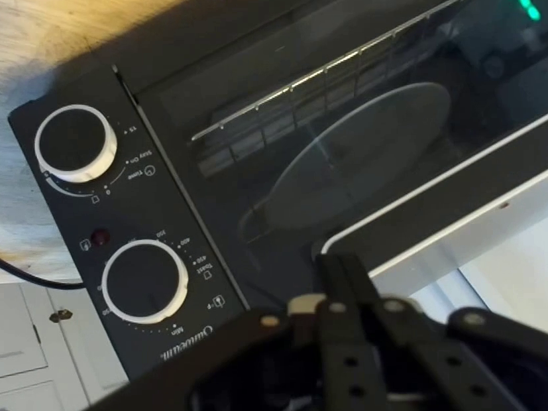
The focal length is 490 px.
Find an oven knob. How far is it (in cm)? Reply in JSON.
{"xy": [146, 276], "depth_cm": 25.0}
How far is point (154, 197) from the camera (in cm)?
26.8
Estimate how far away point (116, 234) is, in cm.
26.5
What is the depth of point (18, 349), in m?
1.318
